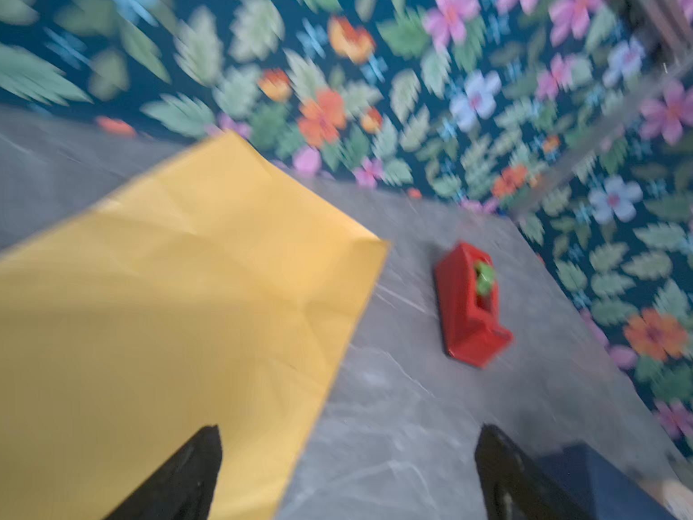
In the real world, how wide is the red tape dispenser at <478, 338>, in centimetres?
7.9 cm
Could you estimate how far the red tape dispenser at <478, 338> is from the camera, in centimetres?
36.4 cm
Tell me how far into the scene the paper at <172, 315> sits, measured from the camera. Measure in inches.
10.5 in
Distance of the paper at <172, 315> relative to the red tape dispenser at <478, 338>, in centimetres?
32.8 cm
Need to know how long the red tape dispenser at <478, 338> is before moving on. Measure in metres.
0.156 m
